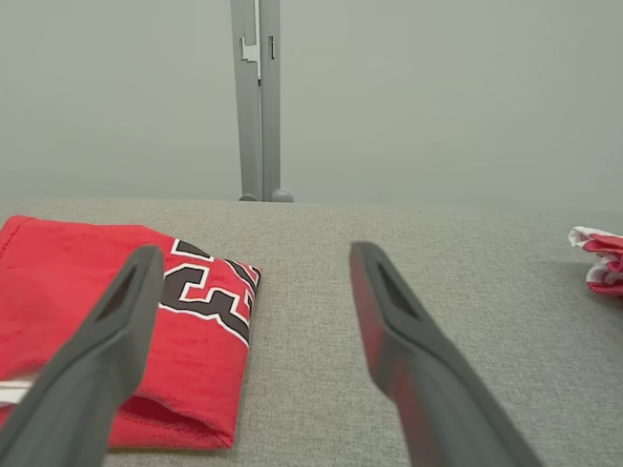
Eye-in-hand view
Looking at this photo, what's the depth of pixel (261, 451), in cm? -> 23.6 cm.
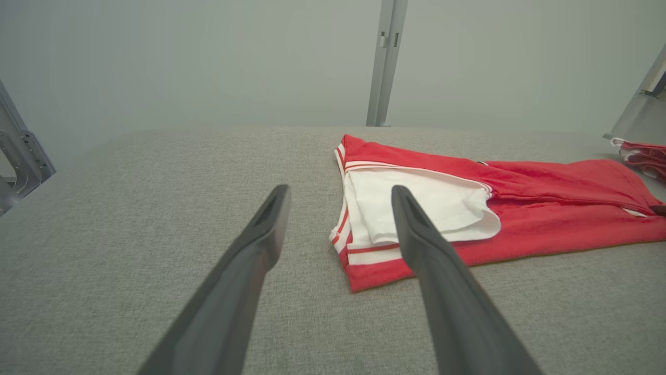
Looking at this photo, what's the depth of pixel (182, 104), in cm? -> 70.2 cm.
